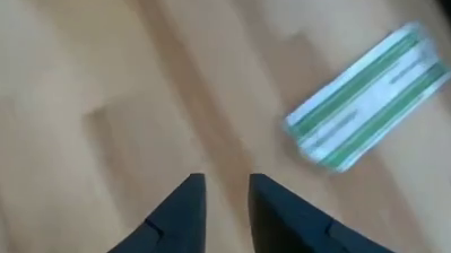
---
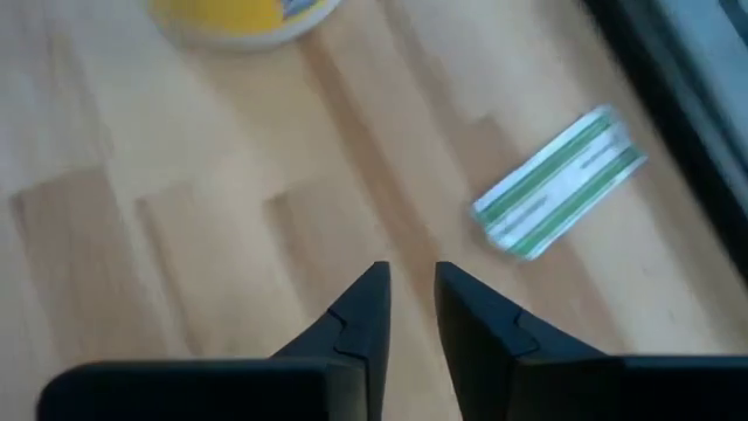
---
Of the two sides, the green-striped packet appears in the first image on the right.
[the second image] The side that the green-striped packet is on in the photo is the right.
